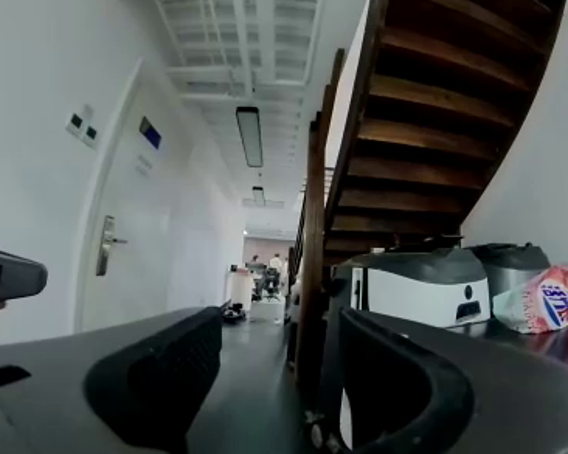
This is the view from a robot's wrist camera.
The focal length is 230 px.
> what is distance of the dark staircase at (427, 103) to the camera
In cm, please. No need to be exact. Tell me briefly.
The camera is separated from the dark staircase at (427, 103) by 122 cm.
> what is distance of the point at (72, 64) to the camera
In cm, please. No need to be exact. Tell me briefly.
The camera is separated from the point at (72, 64) by 70 cm.
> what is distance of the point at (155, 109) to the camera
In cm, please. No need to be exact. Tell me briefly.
The camera is separated from the point at (155, 109) by 153 cm.
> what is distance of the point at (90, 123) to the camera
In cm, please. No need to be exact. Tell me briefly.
The camera is separated from the point at (90, 123) by 93 cm.
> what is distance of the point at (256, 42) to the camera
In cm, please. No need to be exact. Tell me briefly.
The camera is separated from the point at (256, 42) by 152 cm.
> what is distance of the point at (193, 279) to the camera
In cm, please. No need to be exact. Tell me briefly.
The camera is separated from the point at (193, 279) by 294 cm.
